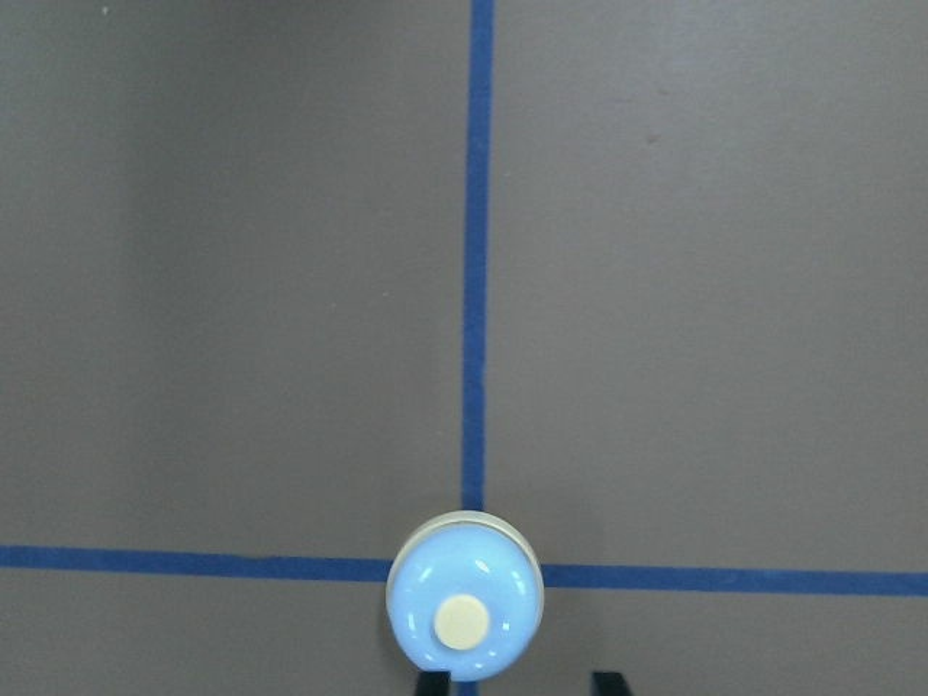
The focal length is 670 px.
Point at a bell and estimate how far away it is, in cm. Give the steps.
Pixel: (464, 598)
Opposite edges: (387, 595), (543, 595)
Apparent size = 543 - 387 = 156 px
Real size ~ 6.0 cm
Depth = focal length * real size / apparent size = 670 * 6.0 / 156 = 25.8 cm
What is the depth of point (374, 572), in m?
0.285
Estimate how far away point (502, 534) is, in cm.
26.4
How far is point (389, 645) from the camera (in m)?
0.284
